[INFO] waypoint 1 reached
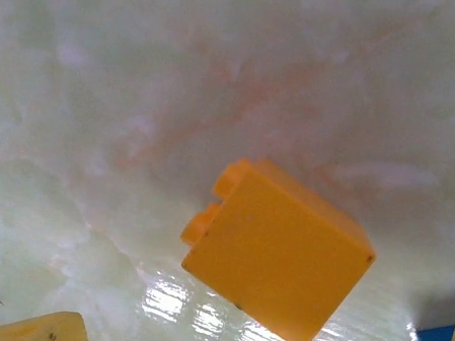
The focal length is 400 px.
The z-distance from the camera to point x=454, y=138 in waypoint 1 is 0.114 m.
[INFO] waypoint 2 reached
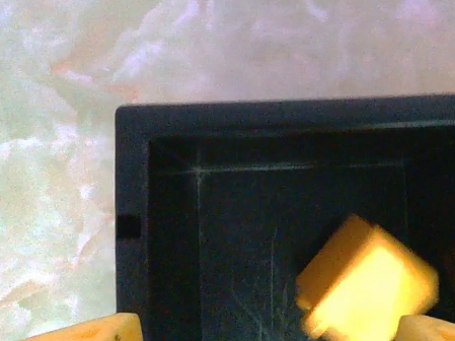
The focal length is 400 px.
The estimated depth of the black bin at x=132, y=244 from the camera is 0.113 m.
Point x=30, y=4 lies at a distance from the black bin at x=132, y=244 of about 0.160 m.
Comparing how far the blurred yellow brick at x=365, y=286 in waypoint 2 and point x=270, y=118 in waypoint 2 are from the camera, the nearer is point x=270, y=118 in waypoint 2.
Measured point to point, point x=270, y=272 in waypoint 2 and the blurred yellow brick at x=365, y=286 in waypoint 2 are 0.052 m apart.
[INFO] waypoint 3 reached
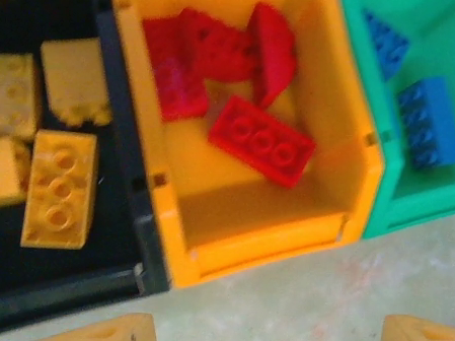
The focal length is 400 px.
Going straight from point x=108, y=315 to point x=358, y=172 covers 0.174 m.
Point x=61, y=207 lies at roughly 0.234 m from the camera.
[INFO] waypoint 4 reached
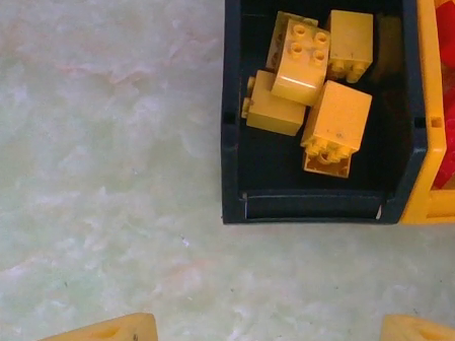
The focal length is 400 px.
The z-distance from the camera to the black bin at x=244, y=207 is 0.252 m.
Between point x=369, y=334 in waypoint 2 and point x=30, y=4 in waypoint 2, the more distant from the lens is point x=30, y=4 in waypoint 2.
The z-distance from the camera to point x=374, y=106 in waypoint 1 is 0.118 m.
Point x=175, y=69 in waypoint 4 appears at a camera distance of 0.316 m.
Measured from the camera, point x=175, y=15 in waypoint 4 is 0.325 m away.
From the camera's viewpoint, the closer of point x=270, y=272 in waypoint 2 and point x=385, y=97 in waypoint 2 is point x=385, y=97 in waypoint 2.
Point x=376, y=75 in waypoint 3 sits 0.217 m from the camera.
